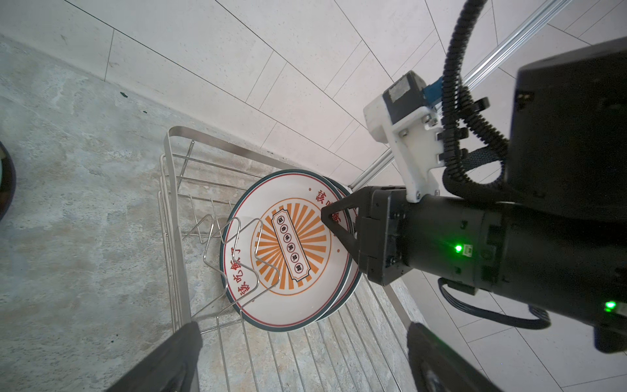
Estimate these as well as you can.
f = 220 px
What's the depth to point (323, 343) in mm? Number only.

326

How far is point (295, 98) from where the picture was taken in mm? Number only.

542

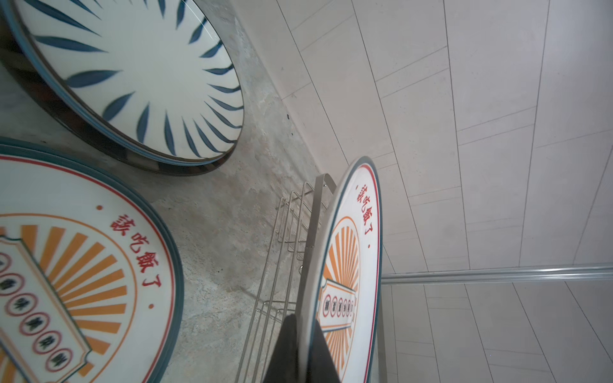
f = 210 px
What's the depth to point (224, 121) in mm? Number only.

269

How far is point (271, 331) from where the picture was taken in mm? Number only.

306

